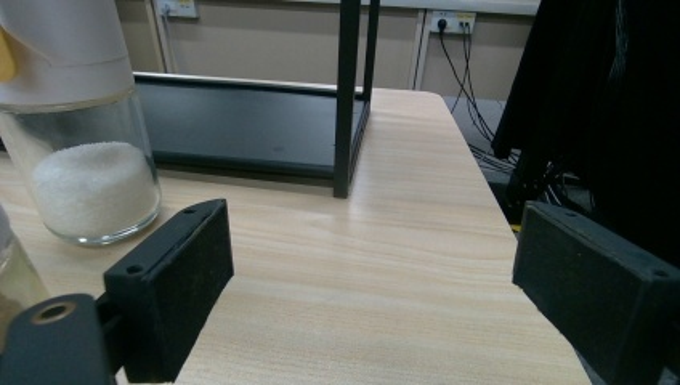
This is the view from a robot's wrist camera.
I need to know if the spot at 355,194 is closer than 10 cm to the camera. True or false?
False.
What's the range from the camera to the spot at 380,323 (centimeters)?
15.8
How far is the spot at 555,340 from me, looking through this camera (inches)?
6.0
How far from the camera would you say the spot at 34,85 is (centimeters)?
14.0
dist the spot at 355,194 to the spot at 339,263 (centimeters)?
7.4
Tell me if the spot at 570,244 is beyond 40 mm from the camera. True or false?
True.
